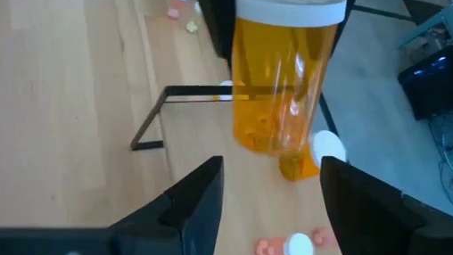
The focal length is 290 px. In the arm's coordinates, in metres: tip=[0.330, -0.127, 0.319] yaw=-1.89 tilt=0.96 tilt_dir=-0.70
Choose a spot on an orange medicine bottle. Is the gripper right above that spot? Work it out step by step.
Orange medicine bottle: pixel (278, 82)
Going straight down, the gripper lands at: (127, 251)
Error right in the image ≈ 0.000 m
Error up in the image ≈ 0.036 m
Image right, in the arm's axes = (cos(yaw), sin(yaw)) = (cos(-1.89), sin(-1.89)) = (-0.314, -0.949)
Image up, in the arm's axes = (-sin(yaw), cos(yaw)) = (0.949, -0.314)
Move = error right * image right + error up * image up = 0.000 * (-0.314, -0.949) + 0.036 * (0.949, -0.314) = (0.034, -0.011) m
Target = tip + move = (0.330, -0.127) + (0.034, -0.011) = (0.364, -0.138) m
Distance to move = sqrt(0.034^2 + (-0.011)^2) = 0.036 m
Lined up (within 0.02 m)? 0.036 >= 0.02, so no
